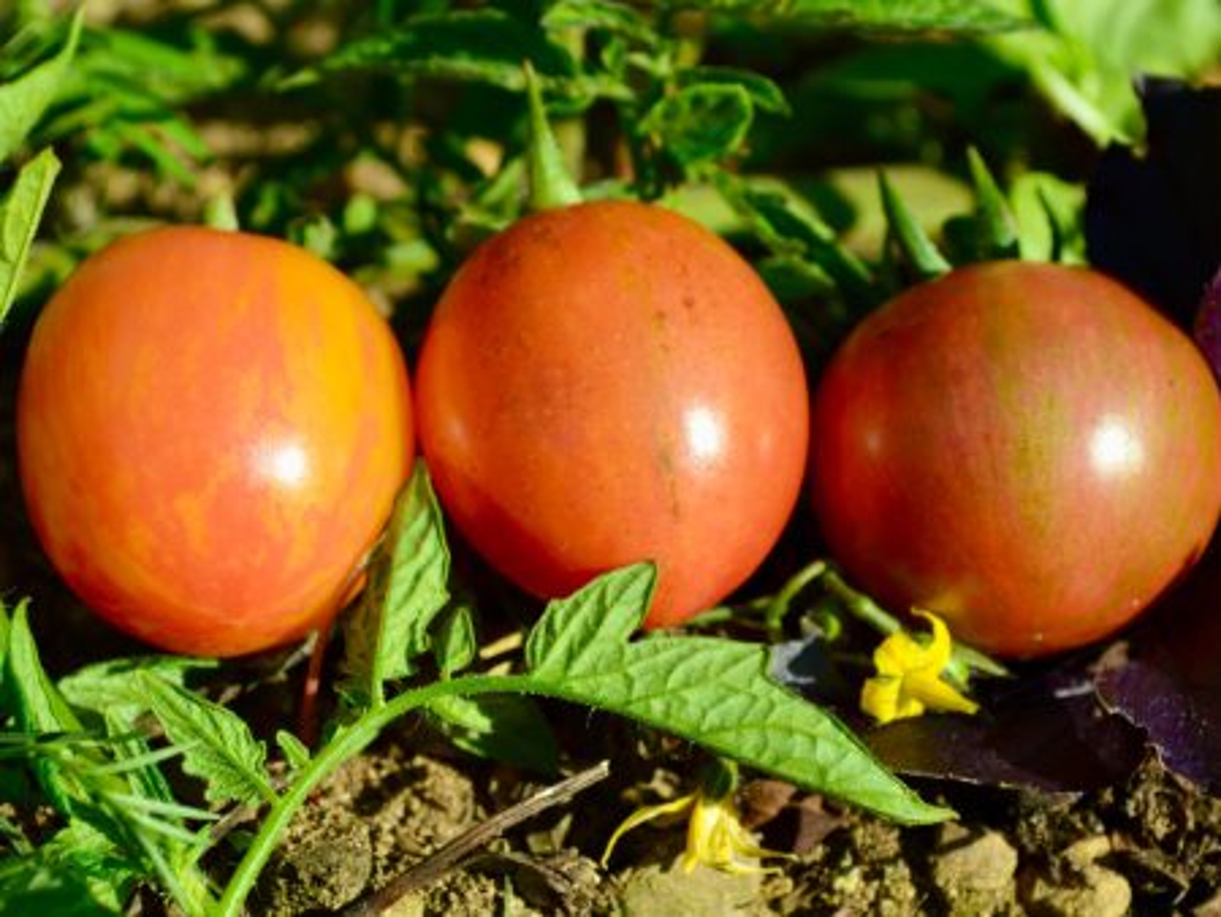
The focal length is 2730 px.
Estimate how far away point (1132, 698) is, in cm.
33.7
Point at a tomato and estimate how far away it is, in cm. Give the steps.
Location: (212, 435)
Endpoints: (196, 229), (229, 652)
Apparent size = sqrt((229 - 196)^2 + (652 - 229)^2) = 424 px
Physical size: about 5.0 cm
Depth = focal length * physical size / apparent size = 2730 * 5.0 / 424 = 32.2 cm
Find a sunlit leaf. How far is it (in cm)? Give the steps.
Location: (706, 695)
Endpoints: (544, 614), (945, 815)
Apparent size = sqrt((945 - 544)^2 + (815 - 614)^2) = 449 px
Physical size: about 5.1 cm
Depth = focal length * physical size / apparent size = 2730 * 5.1 / 449 = 31.0 cm
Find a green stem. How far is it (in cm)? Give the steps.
Location: (888, 625)
Endpoints: (823, 581), (1002, 676)
Apparent size = sqrt((1002 - 823)^2 + (676 - 581)^2) = 203 px
Physical size: about 2.5 cm
Depth = focal length * physical size / apparent size = 2730 * 2.5 / 203 = 33.6 cm
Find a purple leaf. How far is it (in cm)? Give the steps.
Location: (1018, 739)
Endpoints: (869, 744), (1138, 733)
Apparent size = sqrt((1138 - 869)^2 + (744 - 733)^2) = 269 px
Physical size: about 3.3 cm
Depth = focal length * physical size / apparent size = 2730 * 3.3 / 269 = 33.5 cm
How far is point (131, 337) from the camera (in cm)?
31.8
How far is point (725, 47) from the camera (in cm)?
44.1
